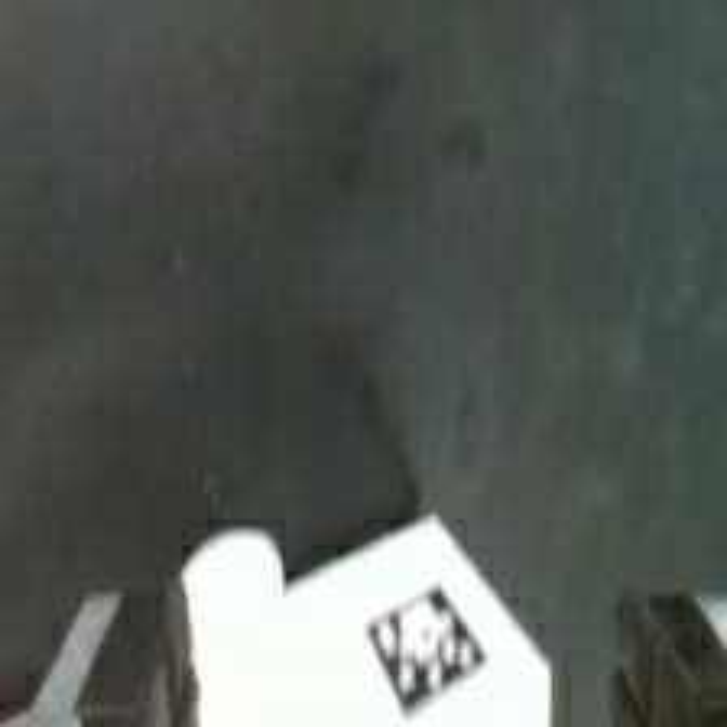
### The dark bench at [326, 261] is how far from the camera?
12.4 cm.

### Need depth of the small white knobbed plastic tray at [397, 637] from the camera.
11.2 cm.

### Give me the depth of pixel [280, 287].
12.0 cm.

